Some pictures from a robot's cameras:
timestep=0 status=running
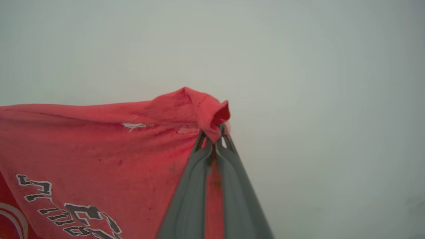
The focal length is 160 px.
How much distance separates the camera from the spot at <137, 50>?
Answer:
28.3 centimetres
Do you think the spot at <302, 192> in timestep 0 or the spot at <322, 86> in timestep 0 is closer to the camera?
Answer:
The spot at <322, 86> in timestep 0
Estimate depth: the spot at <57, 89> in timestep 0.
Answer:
34.2 centimetres
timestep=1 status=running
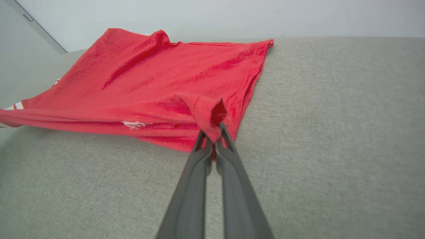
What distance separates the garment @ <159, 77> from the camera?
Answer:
28.0 centimetres
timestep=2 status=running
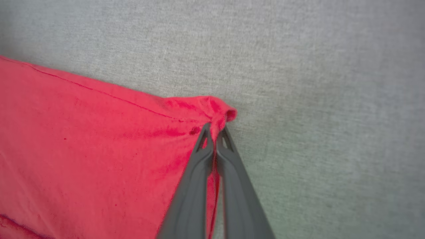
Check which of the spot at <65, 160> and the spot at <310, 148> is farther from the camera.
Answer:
The spot at <65, 160>
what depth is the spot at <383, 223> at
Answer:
9.8 centimetres
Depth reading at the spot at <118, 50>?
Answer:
14.9 centimetres
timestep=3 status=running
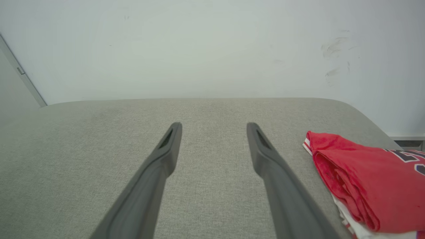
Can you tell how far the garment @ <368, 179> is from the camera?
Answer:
20.4 centimetres
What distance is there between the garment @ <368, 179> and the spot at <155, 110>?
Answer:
46.8 centimetres
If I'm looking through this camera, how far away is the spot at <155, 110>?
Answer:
47.0 centimetres
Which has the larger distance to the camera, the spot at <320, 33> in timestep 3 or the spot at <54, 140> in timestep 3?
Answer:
The spot at <320, 33> in timestep 3
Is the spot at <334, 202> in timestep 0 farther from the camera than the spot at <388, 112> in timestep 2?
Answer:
Yes
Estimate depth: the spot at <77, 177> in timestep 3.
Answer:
27.9 centimetres
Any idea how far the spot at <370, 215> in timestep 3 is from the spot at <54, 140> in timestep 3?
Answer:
59.9 centimetres
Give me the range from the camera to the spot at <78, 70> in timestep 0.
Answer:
31.7 centimetres
